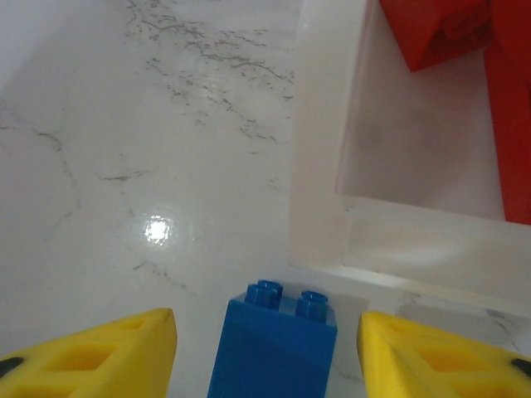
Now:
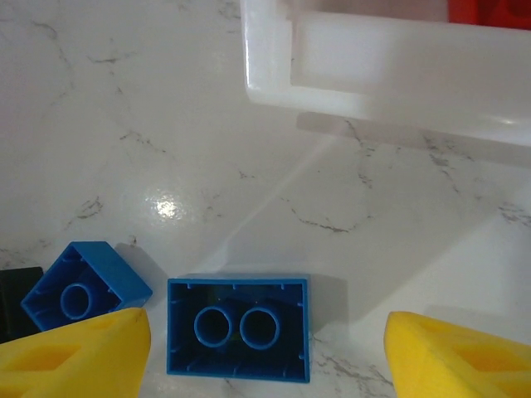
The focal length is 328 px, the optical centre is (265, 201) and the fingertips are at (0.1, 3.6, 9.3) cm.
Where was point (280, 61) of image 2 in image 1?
[333, 243]
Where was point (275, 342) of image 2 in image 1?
out of view
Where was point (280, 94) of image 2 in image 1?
[330, 270]
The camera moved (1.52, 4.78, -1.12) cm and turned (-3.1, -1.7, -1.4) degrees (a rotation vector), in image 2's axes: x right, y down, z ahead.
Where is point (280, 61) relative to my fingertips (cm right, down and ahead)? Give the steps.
In image 1: (333, 243)
Lens distortion: small
Without the rotation = (333, 243) rotated by (3.1, 1.7, 1.4) degrees = (342, 227)
Shift in y = 227 - 61 = 166 px
Pixels from centre = 227 - 201 = 26 px
Depth = (focal length · move down - pixels from centre · move ahead) / shift = (328 · 4.78 - 26 · (-1.12)) / 166 = (1567.84 - (-29.12)) / 166 = 1596.96 / 166 = 9.6 cm
Right of the camera = (x - centre x) · depth / focal length = (280 - 265) · 9.6 / 328 = 0.4 cm
Down from the camera = (y - centre y) · depth / focal length = (61 - 201) · 9.6 / 328 = -4.1 cm
Offset = (right, down, depth) - fingertips = (0.4, -4.1, 9.6) - (0.1, 3.6, 9.3) = (0.3, -7.7, 0.3) cm
Between the fingers? no
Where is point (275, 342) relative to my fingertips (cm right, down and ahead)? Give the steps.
In image 1: out of view, so can't triangulate
Estimated depth ≈ 11.3 cm
Right of the camera = (x - centre x) · depth / focal length = (275 - 265) · 11.3 / 328 = 0.3 cm
Down from the camera = (y - centre y) · depth / focal length = (342 - 201) · 11.3 / 328 = 4.9 cm
Offset = (right, down, depth) - fingertips = (0.3, 4.9, 11.3) - (0.1, 3.6, 9.3) = (0.2, 1.3, 2.0) cm
Between the fingers? no
